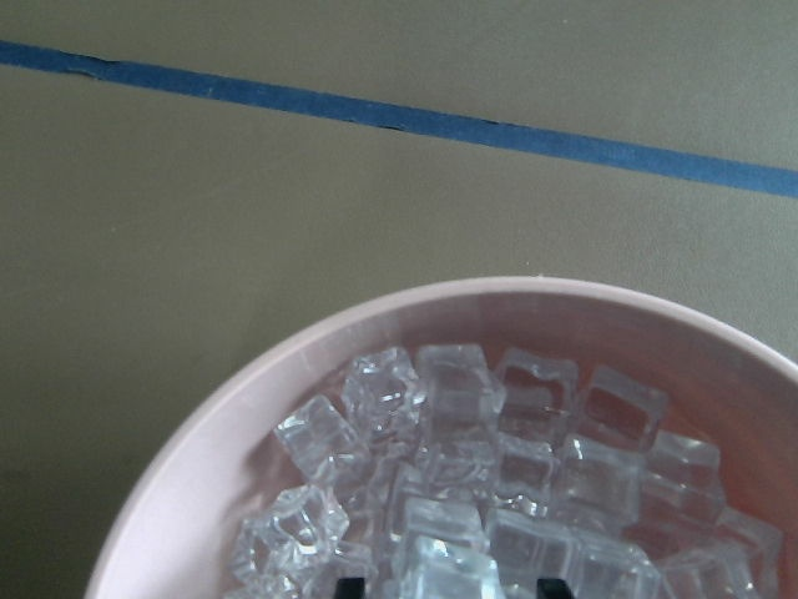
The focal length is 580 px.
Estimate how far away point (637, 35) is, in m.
0.226
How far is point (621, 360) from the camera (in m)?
0.167
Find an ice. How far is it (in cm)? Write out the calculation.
Location: (619, 411)
Edges: (606, 443), (630, 380)
Size in the image = √((630 − 606)² + (443 − 380)²) = 67 px
True size ≈ 2.0 cm
Depth = focal length × true size ÷ size in the image = 580 × 2.0 ÷ 67 = 17.3 cm
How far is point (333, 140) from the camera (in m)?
0.233
